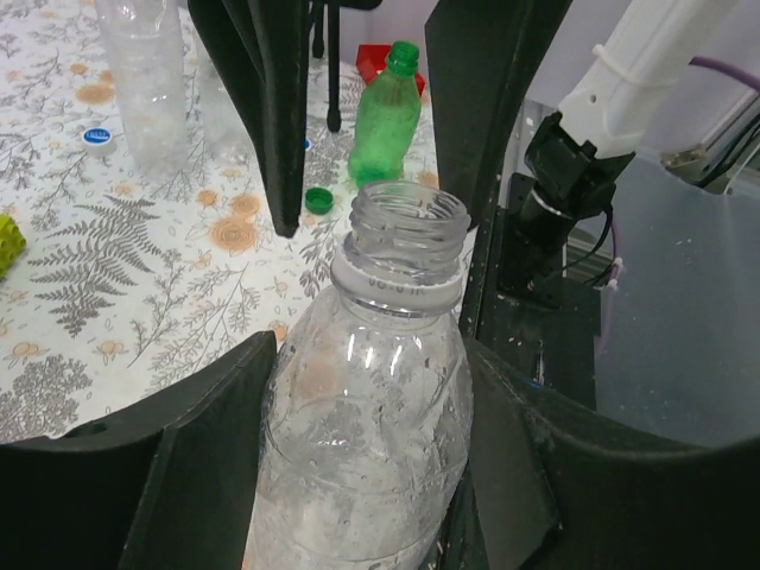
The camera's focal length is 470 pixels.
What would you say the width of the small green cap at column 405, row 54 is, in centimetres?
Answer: 2.7 centimetres
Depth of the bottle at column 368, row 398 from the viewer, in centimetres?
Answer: 10.6 centimetres
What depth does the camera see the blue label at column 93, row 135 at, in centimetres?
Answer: 47.6 centimetres
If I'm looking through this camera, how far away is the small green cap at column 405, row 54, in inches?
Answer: 16.4 inches
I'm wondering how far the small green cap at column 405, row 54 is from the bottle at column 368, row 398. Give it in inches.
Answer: 15.5 inches
